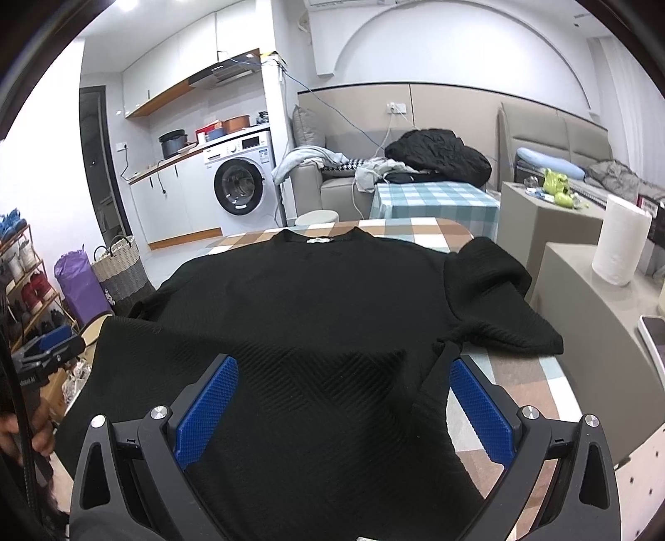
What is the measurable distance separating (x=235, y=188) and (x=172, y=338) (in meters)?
2.144

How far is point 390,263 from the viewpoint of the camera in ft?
1.337

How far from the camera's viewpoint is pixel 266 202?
2.053 metres

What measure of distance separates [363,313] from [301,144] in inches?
81.39

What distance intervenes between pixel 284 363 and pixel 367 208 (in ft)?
5.621

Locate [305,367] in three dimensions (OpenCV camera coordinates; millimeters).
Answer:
(-35, 77, 232)

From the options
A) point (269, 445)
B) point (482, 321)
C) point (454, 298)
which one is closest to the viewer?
point (269, 445)

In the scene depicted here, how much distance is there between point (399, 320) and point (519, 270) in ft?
0.756

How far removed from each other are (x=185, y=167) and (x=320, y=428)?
2.649 meters

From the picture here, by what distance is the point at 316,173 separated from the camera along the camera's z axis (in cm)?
174.9

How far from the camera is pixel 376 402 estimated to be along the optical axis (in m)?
0.199

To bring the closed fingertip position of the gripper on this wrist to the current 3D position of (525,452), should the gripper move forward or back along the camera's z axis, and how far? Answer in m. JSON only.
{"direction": "back", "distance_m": 0.085}

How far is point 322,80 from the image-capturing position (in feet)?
6.324

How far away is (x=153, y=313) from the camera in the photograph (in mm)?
372

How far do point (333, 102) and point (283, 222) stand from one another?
4.414 feet

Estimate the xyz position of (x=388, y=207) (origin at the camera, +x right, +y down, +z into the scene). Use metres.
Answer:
(0.220, -0.370, 1.133)

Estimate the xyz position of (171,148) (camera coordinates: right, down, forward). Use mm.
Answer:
(-1787, -1451, 1917)

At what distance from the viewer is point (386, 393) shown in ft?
0.661

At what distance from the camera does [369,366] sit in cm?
22.1

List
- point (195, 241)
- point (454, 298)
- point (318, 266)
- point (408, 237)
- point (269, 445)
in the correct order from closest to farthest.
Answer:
point (269, 445)
point (454, 298)
point (318, 266)
point (408, 237)
point (195, 241)

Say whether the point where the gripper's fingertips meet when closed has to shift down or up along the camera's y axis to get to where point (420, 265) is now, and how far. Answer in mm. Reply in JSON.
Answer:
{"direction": "up", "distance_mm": 69}

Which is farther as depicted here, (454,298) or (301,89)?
(301,89)

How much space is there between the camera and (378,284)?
1.180 ft

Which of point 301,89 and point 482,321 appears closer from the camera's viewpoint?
point 482,321

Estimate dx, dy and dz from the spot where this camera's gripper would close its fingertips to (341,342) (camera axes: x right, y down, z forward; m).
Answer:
(-0.001, 0.024, 0.141)

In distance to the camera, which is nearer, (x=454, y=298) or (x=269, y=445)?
(x=269, y=445)

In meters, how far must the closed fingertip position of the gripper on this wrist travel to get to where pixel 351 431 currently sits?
0.098
